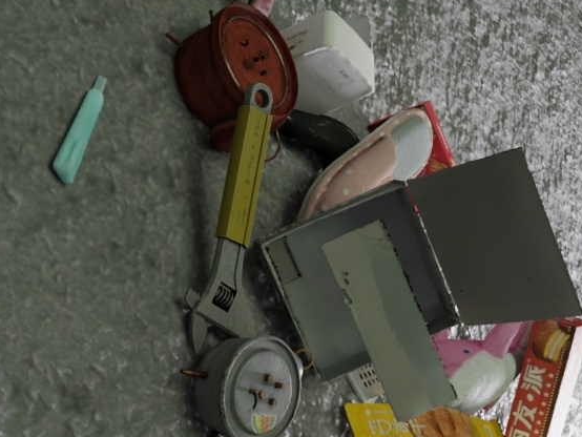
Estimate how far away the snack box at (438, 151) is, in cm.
125.1
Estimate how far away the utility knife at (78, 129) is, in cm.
82.6
